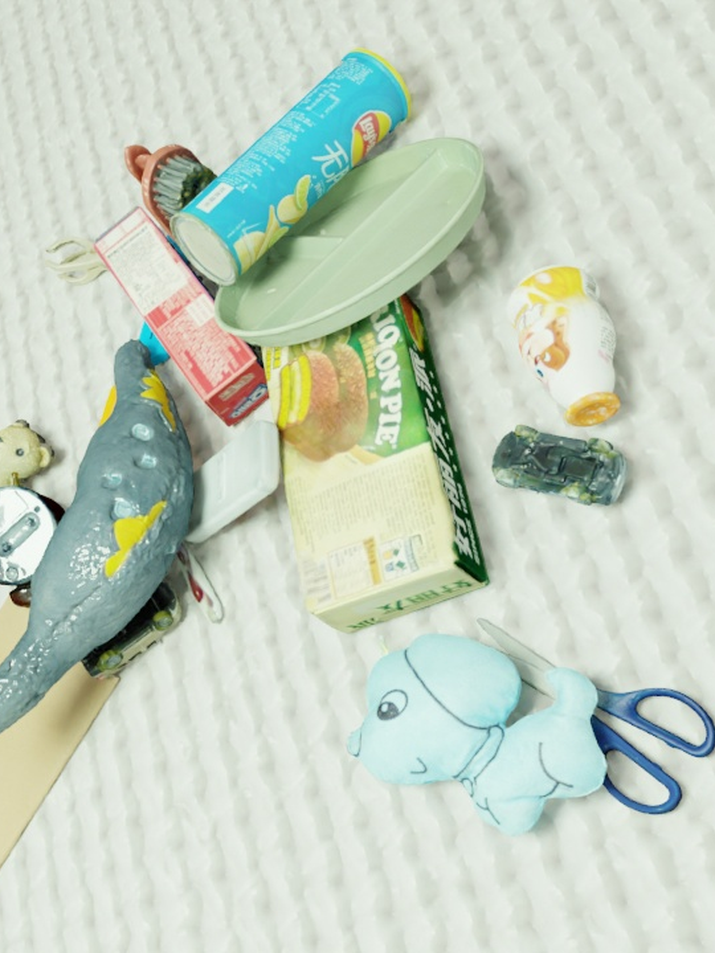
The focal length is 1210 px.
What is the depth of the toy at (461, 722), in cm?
76.0
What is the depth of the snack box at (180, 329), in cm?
100.3
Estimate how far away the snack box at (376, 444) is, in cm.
86.6
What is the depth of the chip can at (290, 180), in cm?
95.6
